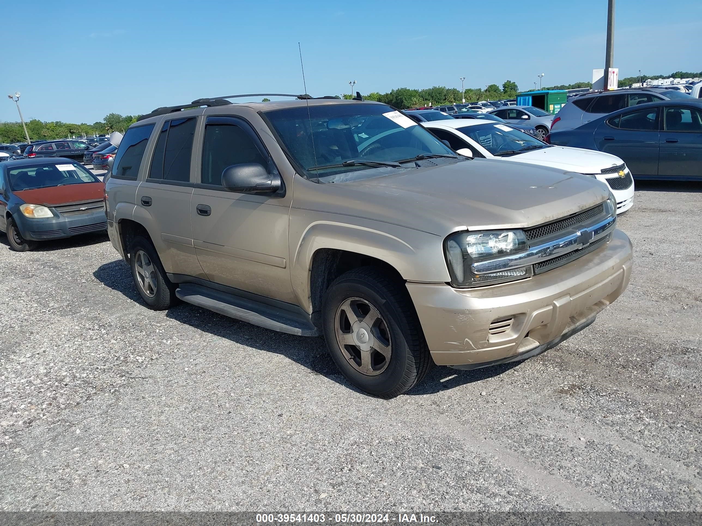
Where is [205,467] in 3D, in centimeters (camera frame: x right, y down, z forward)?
(-80, 112, 328)

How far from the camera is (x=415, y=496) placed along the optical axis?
2.89 meters

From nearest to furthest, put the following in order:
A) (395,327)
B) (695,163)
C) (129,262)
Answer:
(395,327) → (129,262) → (695,163)

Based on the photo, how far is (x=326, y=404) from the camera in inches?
151

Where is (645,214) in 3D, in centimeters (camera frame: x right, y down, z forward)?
(431, -71, 873)

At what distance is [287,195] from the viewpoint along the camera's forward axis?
407 cm

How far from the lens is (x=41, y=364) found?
5.02 metres

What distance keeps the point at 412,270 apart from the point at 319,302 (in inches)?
39.6

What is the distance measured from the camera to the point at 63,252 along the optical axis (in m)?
10.0

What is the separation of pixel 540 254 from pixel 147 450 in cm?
255

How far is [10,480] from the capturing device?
3359mm

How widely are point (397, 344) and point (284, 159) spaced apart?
1558mm

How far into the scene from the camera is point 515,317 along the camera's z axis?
3256mm

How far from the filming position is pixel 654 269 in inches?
239

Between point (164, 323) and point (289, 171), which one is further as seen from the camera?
point (164, 323)

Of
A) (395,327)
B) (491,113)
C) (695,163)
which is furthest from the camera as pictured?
(491,113)

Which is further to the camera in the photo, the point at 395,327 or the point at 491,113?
the point at 491,113

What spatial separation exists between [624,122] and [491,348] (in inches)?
350

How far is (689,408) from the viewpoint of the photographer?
342cm

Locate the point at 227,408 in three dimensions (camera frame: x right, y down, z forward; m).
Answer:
(-0.81, 0.96, 3.92)

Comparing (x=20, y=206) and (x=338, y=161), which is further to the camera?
(x=20, y=206)

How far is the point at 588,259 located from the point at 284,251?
6.51ft

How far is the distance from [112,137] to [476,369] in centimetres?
545
